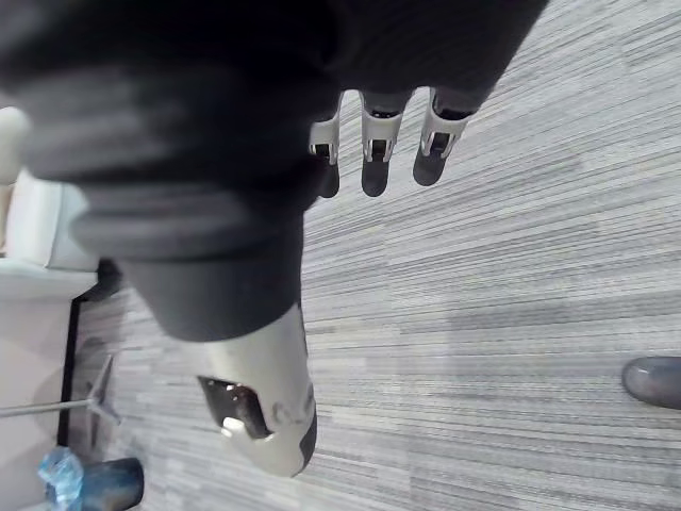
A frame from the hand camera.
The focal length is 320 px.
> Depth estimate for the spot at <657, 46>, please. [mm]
487 millimetres
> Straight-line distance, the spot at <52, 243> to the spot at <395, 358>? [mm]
1462 millimetres
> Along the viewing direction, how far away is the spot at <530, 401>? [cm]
51.4 centimetres
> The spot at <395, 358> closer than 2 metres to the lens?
yep
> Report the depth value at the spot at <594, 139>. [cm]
52.1 centimetres
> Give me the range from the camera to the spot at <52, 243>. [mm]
1319 millimetres
